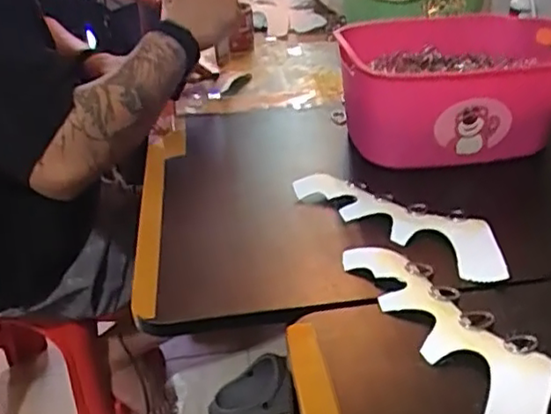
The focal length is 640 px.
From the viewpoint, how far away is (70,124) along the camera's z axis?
69.3 cm

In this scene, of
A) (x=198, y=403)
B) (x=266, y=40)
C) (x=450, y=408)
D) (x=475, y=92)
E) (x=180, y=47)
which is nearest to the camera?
(x=450, y=408)

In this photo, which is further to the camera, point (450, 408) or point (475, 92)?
point (475, 92)

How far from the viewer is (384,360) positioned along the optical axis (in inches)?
19.03

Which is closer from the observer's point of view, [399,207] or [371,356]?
[371,356]

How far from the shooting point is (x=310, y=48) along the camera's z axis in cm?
105.2

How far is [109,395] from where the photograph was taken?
4.046ft

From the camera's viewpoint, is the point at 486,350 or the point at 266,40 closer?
the point at 486,350

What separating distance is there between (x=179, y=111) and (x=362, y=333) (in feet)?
1.627

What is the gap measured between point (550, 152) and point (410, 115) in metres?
0.209

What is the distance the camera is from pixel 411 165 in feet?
2.338

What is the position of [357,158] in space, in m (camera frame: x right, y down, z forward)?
(0.094, -0.055, 0.730)

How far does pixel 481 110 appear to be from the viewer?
0.671 metres

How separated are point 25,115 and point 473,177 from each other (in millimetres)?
541

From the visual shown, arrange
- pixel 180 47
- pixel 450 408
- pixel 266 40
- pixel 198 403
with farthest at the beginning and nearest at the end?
pixel 198 403
pixel 266 40
pixel 180 47
pixel 450 408

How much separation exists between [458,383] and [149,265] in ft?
1.895

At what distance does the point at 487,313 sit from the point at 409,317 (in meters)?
0.064

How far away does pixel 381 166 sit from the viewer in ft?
2.351

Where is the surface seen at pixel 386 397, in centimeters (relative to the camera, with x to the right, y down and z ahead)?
(7.9, 13.5, 45.8)

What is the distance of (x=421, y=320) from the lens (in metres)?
0.511

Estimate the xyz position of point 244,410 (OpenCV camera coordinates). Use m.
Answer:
(-0.064, 0.426, 1.365)

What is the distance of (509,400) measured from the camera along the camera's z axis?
0.429m

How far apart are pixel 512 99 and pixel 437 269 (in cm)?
22.3
